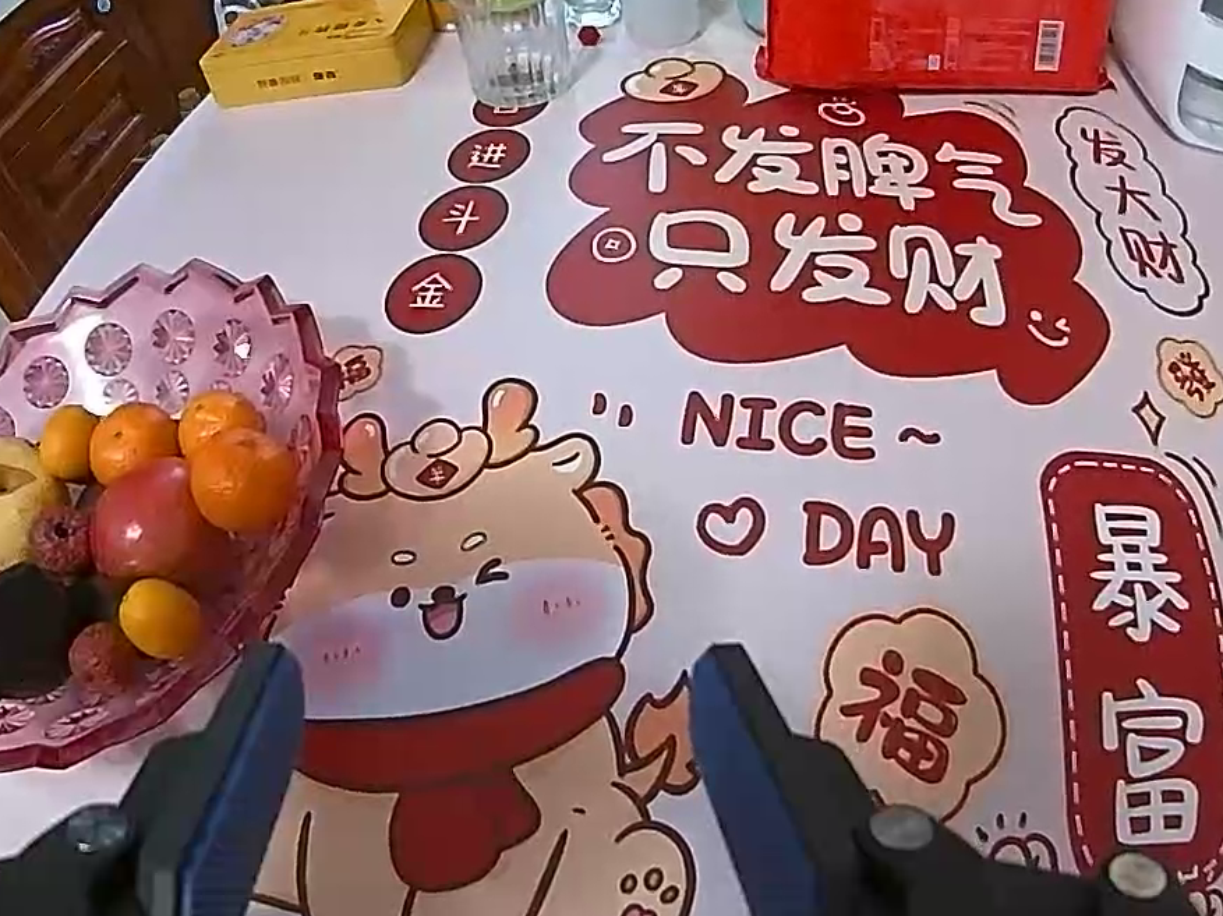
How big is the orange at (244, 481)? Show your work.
Physical size ≈ 4.2 cm
Edges: (244, 430), (244, 533)
Size in pixels = 533 − 430 = 103 px
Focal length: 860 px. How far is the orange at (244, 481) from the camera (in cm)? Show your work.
Distance = focal length × physical size ÷ size in pixels = 860 × 4.2 ÷ 103 = 35.1 cm
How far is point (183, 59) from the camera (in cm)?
166.3
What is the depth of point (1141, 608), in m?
0.29
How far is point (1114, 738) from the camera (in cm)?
26.4
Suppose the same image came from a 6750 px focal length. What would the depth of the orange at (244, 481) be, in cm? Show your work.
Distance = focal length × physical size ÷ size in pixels = 6750 × 4.2 ÷ 103 = 275.2 cm
